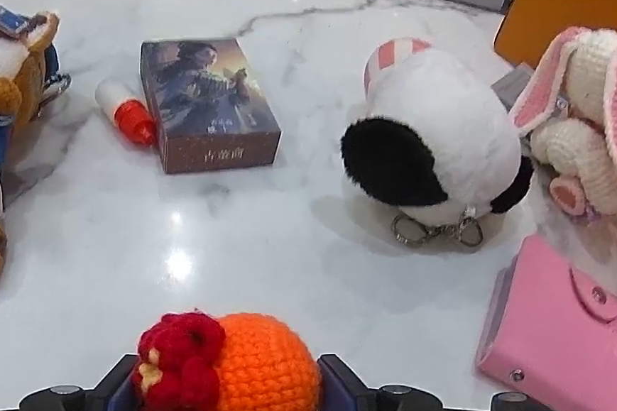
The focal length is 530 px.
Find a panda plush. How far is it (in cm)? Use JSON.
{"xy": [430, 147], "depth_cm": 21.3}
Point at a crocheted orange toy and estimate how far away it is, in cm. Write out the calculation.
Pixel: (233, 384)
Opposite edges: (141, 405), (312, 359)
Apparent size = √((312 − 141)² + (405 − 359)²) = 177 px
Actual size ≈ 4.4 cm
Distance = focal length × actual size / apparent size = 530 × 4.4 / 177 = 13.2 cm
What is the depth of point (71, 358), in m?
0.194
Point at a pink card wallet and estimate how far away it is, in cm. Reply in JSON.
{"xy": [560, 339], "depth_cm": 20.4}
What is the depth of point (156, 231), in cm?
23.7
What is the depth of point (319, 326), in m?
0.218
